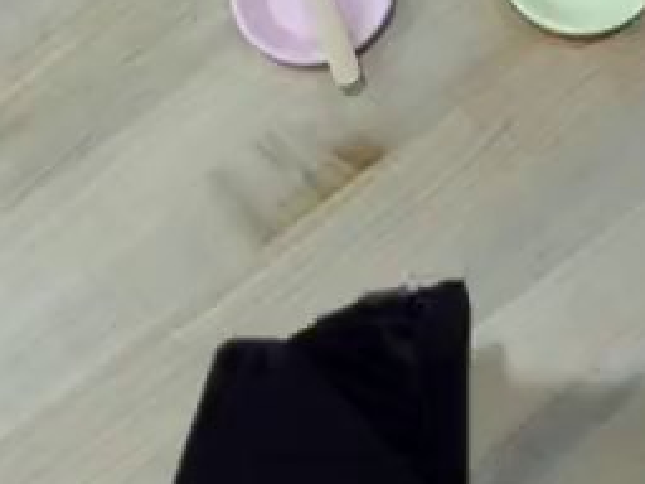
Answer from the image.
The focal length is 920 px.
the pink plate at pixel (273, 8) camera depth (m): 0.459
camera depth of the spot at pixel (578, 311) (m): 0.401
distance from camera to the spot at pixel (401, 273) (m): 0.422
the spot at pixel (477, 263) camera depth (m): 0.415
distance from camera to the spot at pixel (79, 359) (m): 0.445
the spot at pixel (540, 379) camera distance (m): 0.399
